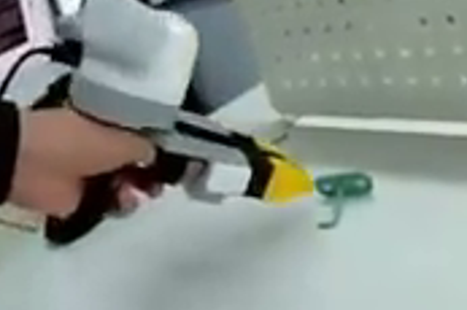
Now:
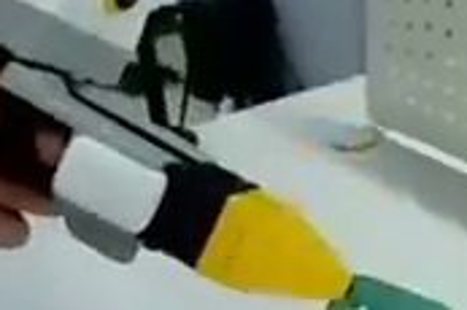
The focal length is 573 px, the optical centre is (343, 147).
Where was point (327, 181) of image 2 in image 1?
hidden
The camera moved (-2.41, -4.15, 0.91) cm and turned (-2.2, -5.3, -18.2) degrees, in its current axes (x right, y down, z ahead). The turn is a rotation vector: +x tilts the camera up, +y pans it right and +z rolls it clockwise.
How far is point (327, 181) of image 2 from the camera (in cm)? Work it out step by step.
Same point in image 1: hidden, so can't triangulate
Depth by eye ≈ 51.6 cm
